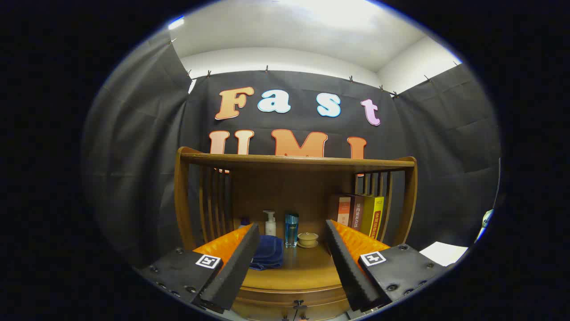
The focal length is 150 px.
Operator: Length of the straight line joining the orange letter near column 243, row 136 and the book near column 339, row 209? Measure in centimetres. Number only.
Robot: 74.0
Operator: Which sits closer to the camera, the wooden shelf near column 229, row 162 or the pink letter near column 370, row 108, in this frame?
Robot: wooden shelf
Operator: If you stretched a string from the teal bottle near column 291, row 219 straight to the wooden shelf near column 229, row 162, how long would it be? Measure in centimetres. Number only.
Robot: 38.4
